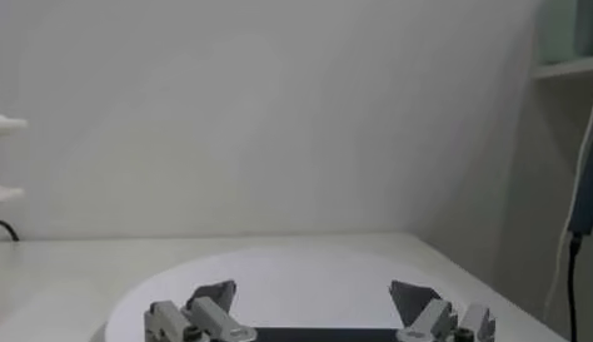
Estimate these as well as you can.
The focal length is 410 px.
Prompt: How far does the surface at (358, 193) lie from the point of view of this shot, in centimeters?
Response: Estimated at 70.1 centimeters.

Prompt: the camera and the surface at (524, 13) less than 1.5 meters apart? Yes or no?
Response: yes

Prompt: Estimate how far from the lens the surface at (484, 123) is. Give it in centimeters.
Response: 71.2 centimeters from the camera.

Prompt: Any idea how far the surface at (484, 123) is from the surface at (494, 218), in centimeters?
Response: It's about 17.4 centimeters.

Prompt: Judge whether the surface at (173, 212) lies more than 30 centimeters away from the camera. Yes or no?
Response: yes

